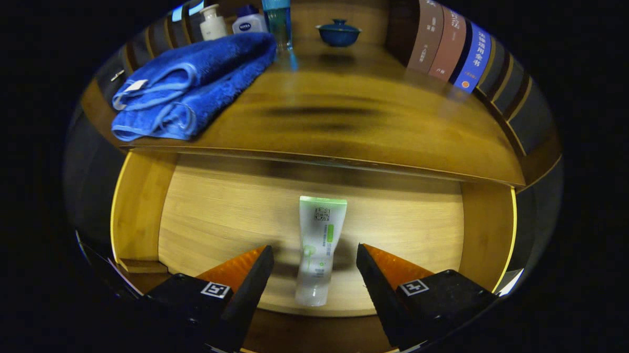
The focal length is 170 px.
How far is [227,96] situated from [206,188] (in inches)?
5.84

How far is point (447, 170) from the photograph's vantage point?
3.69 inches

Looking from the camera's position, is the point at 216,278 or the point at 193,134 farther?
the point at 193,134

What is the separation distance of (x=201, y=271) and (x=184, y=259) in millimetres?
35

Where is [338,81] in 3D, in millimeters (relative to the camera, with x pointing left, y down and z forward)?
(-24, -107, 144)

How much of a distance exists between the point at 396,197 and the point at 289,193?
0.423 ft

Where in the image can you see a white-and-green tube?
[319, 245]

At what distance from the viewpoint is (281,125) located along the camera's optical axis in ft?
0.375

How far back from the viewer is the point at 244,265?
3.89 inches

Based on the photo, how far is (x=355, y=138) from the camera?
4.23 inches

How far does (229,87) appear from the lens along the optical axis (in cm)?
11.7

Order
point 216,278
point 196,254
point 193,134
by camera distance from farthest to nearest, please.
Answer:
point 196,254 > point 193,134 > point 216,278

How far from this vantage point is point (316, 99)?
0.129m

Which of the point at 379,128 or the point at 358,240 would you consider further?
the point at 358,240

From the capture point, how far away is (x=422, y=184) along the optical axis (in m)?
0.195

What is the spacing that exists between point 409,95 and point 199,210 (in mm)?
292

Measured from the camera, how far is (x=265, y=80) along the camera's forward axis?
0.149 m

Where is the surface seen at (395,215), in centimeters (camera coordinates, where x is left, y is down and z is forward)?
(-9.6, 5.3, 18.3)

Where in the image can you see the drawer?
(148, 203)
